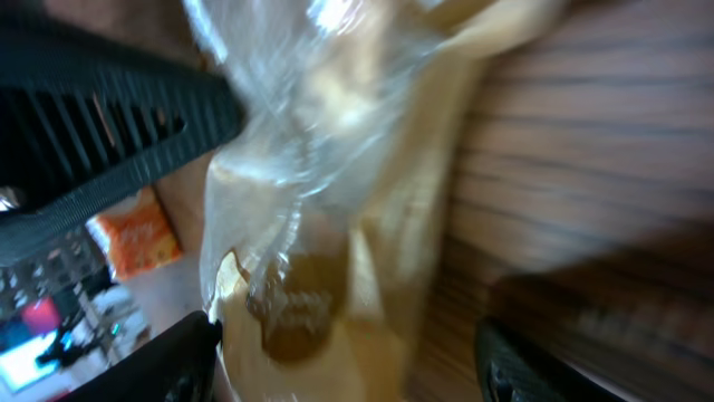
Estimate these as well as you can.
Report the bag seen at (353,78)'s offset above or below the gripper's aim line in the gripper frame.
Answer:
6.1 cm up.
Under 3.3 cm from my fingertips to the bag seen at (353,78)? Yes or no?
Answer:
No.
